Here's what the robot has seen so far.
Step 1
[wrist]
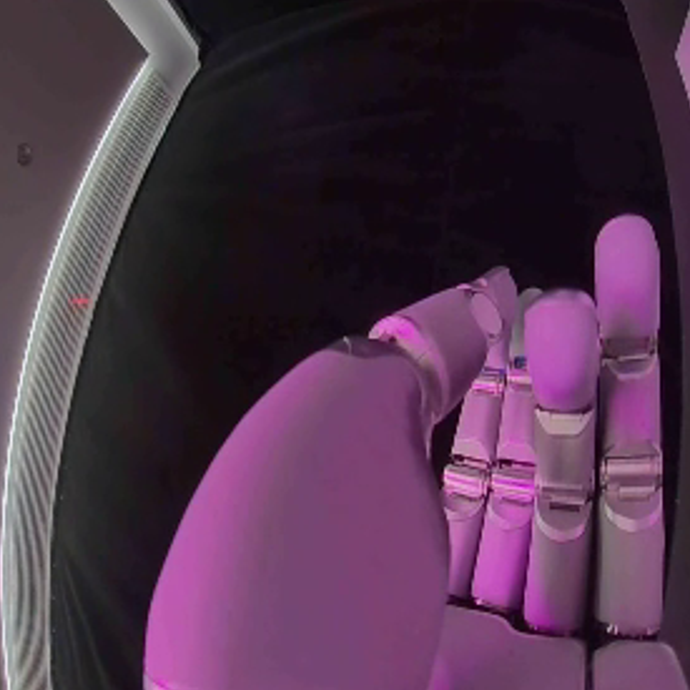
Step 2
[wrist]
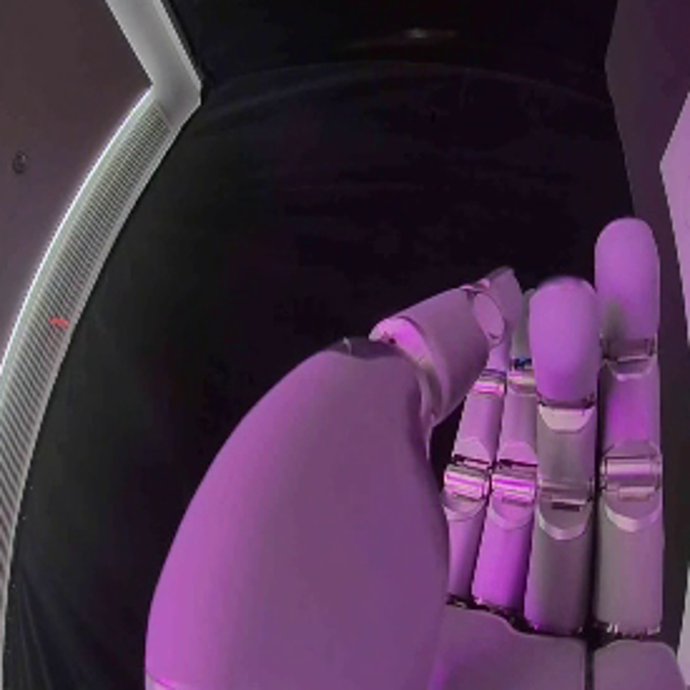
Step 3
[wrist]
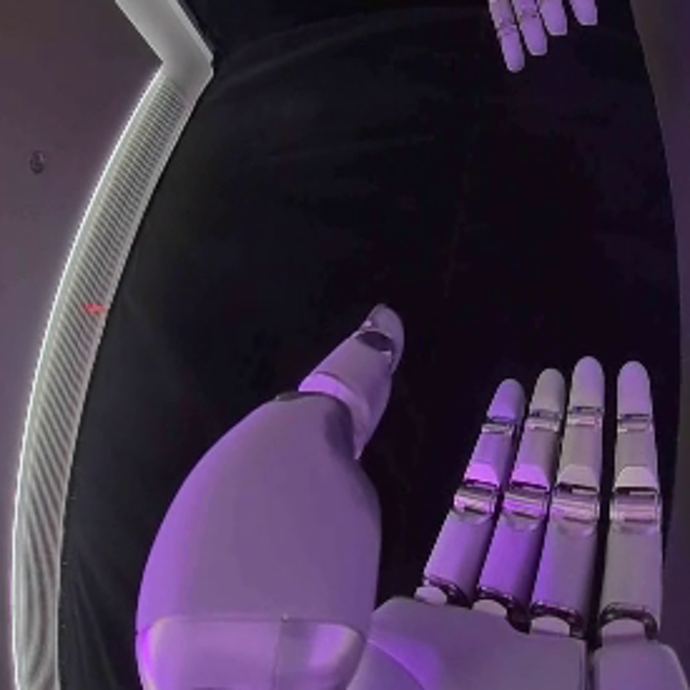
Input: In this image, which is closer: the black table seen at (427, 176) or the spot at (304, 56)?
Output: The black table seen at (427, 176)
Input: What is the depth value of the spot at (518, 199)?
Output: 570 millimetres
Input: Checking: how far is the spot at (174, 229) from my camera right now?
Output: 1103 millimetres
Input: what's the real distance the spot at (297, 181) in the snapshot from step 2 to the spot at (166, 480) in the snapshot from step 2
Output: 671 millimetres
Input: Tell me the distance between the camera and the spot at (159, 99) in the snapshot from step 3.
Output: 1286 millimetres
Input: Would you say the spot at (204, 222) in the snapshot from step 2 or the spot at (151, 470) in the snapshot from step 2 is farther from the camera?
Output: The spot at (204, 222) in the snapshot from step 2
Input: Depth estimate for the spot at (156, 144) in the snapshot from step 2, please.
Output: 1337 millimetres
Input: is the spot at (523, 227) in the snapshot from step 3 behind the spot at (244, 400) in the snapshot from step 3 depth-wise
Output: No
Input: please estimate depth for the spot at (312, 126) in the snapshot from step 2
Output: 984 millimetres
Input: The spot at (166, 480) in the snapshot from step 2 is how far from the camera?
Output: 713 millimetres
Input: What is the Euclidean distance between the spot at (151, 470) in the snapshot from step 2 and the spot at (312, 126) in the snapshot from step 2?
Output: 864 millimetres
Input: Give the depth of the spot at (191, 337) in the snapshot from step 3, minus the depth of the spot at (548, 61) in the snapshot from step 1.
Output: 281 millimetres
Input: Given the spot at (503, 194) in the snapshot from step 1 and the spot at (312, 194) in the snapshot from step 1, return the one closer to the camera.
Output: The spot at (503, 194) in the snapshot from step 1
